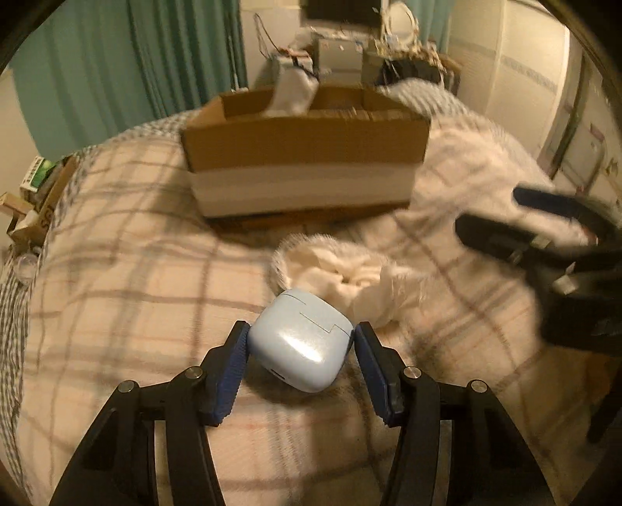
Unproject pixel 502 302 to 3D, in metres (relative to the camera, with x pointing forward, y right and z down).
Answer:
(0.111, 0.128, 0.023)

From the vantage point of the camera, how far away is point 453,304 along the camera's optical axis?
141 millimetres

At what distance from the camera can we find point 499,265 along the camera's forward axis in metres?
0.14

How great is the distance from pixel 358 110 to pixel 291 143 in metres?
0.21

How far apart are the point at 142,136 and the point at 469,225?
408 mm

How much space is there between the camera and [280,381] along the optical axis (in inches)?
4.63

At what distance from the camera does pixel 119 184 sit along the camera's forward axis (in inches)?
8.18

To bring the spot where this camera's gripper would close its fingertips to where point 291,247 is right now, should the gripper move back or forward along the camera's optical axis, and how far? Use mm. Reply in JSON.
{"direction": "forward", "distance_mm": 32}

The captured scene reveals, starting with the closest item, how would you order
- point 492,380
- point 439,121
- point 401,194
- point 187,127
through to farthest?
point 492,380 → point 187,127 → point 401,194 → point 439,121

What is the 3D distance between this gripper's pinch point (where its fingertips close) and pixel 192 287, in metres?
0.07

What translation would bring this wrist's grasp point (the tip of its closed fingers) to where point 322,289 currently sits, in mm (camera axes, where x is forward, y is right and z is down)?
(20, 14, -20)

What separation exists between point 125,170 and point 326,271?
10.74 inches

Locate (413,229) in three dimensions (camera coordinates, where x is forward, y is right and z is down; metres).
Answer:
(0.204, 0.104, -0.034)

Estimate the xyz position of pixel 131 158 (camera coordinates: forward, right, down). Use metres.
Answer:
(0.232, -0.224, -0.141)

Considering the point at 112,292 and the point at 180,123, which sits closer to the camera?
the point at 112,292

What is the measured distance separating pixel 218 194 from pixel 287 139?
76 mm

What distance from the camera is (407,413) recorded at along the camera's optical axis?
0.198 ft

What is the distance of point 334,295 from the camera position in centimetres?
14.7

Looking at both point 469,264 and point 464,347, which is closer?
point 464,347

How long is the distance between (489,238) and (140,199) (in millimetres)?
277

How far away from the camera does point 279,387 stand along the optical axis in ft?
0.38

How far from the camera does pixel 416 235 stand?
19.5cm

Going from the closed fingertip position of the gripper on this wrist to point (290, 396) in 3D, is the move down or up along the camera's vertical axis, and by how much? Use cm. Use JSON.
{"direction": "down", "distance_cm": 3.4}

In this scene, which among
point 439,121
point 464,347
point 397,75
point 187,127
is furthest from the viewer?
point 397,75

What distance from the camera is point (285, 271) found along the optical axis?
0.529 feet

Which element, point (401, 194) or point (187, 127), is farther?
point (401, 194)

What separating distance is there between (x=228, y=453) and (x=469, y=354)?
5.14 inches
